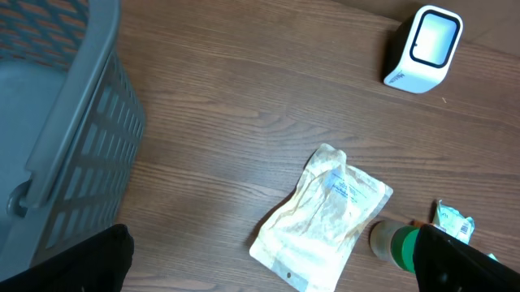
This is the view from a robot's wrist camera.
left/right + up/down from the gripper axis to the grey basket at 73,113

Shift 11.2 cm left and 2.1 cm up.

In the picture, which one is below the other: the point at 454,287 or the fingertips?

The point at 454,287 appears below the fingertips in the picture.

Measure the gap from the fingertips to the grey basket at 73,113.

Distance is 13.9 cm.

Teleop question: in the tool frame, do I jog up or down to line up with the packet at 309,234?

Shift down.

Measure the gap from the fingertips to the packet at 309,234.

Distance is 34.4 cm.

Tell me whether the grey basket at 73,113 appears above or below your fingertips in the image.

The grey basket at 73,113 appears above the fingertips in the image.

